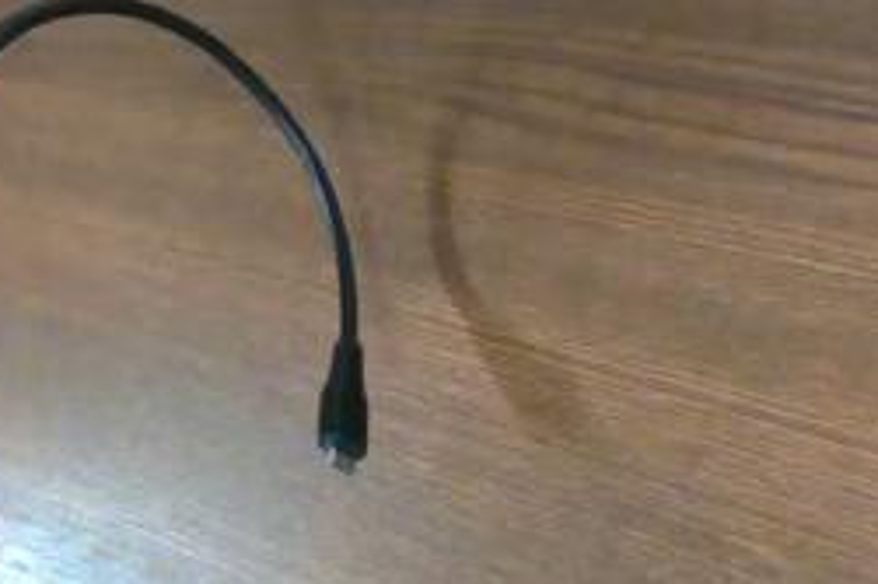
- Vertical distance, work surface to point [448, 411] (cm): 0.0
